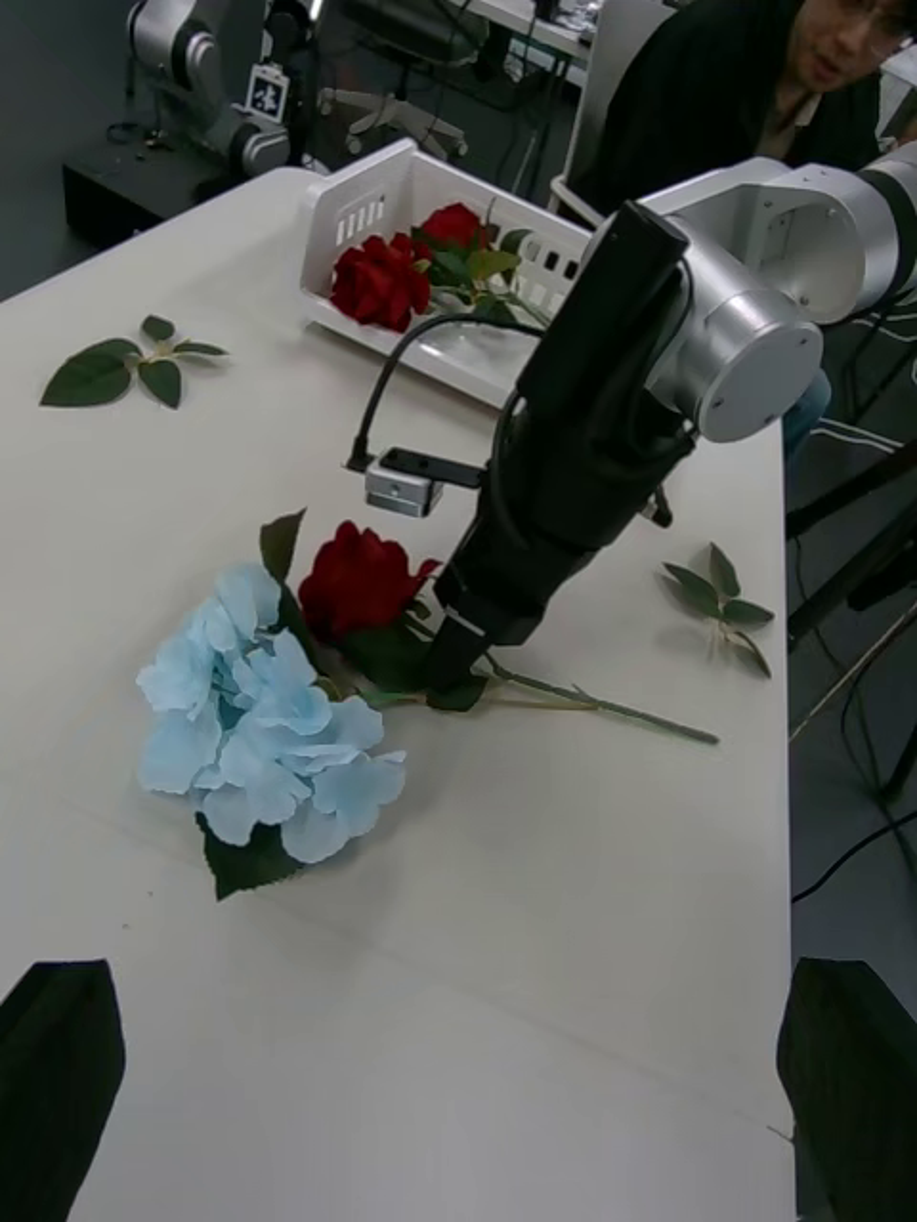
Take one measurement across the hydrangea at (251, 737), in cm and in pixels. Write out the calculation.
Physical size ≈ 14.3 cm
Edge pixels: (173, 636), (338, 850)
Apparent size = √((338 - 173)² + (850 - 636)²) = 270 px
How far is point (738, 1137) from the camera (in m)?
0.37
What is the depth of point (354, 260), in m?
0.68
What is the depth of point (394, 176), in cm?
80.7
